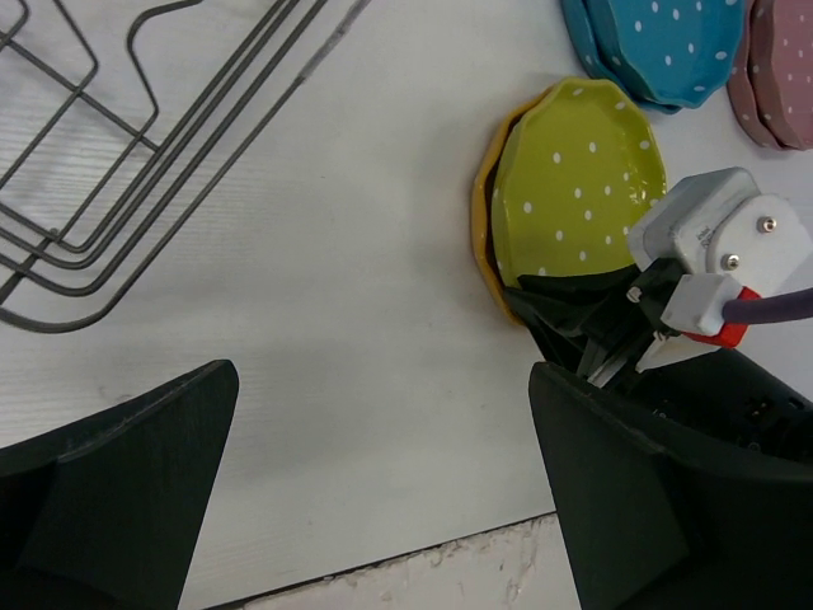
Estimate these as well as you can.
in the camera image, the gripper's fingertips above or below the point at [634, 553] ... above
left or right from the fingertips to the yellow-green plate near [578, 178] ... right
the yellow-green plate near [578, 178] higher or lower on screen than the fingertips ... higher
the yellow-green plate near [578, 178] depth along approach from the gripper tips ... 23 centimetres
